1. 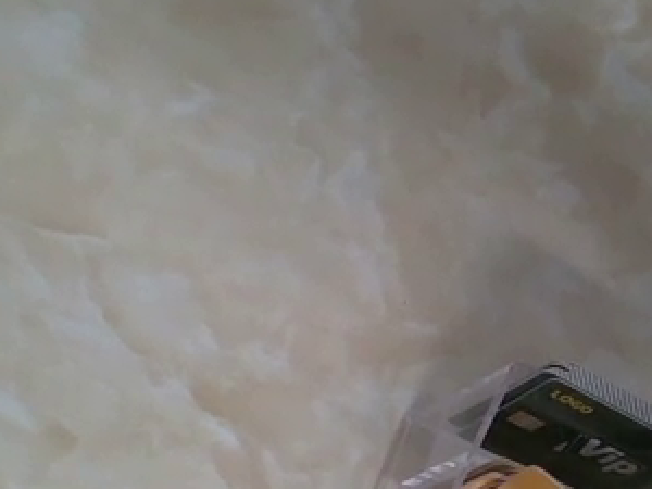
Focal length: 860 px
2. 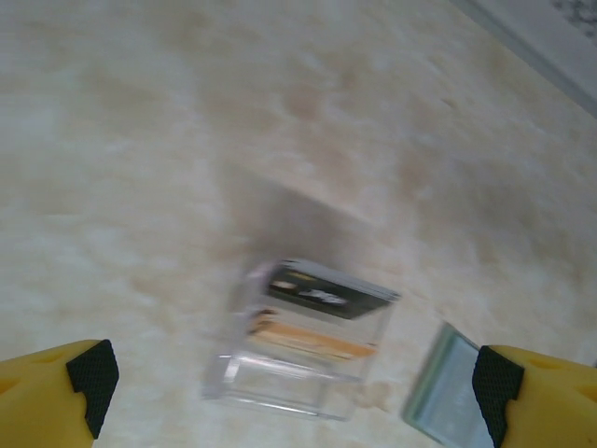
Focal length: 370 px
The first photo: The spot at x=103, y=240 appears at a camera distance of 30 cm.
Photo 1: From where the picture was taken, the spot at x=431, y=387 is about 33 cm away.
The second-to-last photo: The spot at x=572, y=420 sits 27 cm from the camera.
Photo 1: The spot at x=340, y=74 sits 34 cm from the camera.
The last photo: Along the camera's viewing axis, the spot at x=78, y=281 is 26 cm out.
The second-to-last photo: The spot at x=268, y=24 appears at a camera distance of 33 cm.
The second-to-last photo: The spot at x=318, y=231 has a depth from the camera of 32 cm.
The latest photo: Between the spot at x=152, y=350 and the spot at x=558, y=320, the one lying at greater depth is the spot at x=558, y=320.
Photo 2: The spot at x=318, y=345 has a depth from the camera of 27 cm.
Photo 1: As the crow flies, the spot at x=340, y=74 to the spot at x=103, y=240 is 11 cm.
